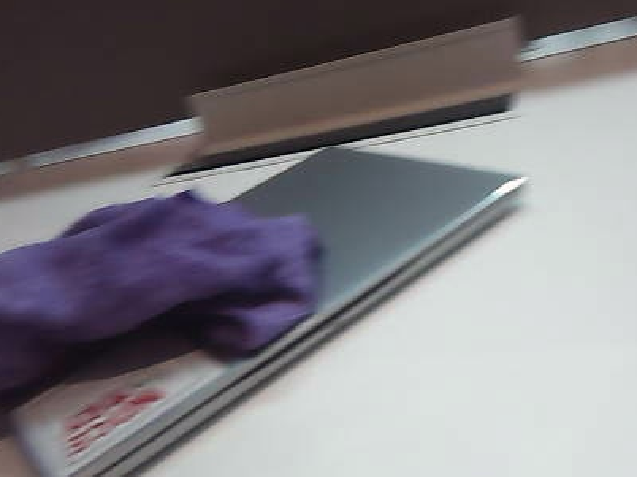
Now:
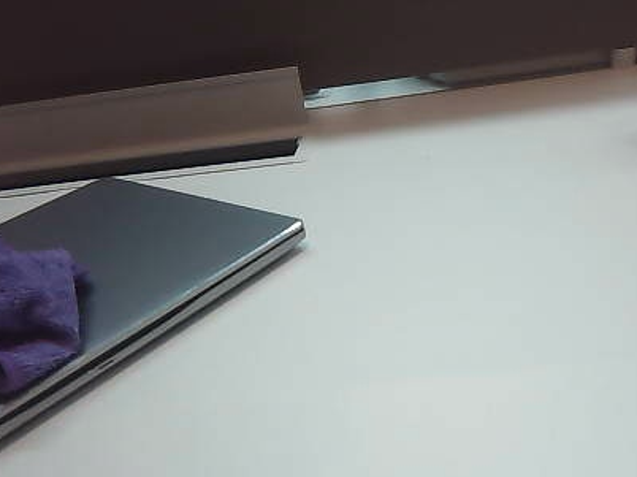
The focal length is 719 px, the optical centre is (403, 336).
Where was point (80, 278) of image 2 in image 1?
[313, 241]
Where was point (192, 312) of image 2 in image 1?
[414, 274]
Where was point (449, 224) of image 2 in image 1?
out of view
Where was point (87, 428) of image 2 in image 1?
[321, 384]
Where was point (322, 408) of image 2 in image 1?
[548, 372]
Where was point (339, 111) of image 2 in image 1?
[558, 60]
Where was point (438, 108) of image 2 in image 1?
out of view
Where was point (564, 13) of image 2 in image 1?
out of view
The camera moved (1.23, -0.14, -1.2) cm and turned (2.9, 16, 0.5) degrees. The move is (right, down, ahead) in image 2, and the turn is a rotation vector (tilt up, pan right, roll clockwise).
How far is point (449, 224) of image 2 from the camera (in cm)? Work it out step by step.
In image 1: out of view, so can't triangulate
Depth ≈ 49.8 cm
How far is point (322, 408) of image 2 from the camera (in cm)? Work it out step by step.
In image 1: (548, 372)
Lens distortion: small
With the camera's turn undone = (548, 372) rotated by (-2.9, -16, -0.5) degrees = (346, 408)
Disparity in x = 346 - 322 = 24 px
Pixels from centre = 346 - 403 = -57 px
Depth = (focal length · move right - pixels from centre · move ahead) / disparity = (719 · 1.23 - (-57) · (-1.2)) / 24 = (884.37 - 68.4) / 24 = 815.97 / 24 = 34.0 cm
